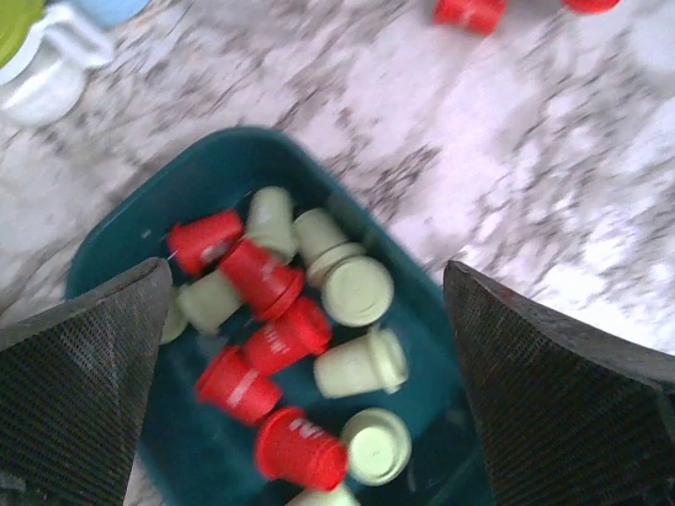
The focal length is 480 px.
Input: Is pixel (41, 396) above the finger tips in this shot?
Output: no
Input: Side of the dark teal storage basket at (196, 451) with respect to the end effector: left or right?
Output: left
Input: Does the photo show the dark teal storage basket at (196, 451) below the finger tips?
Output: yes
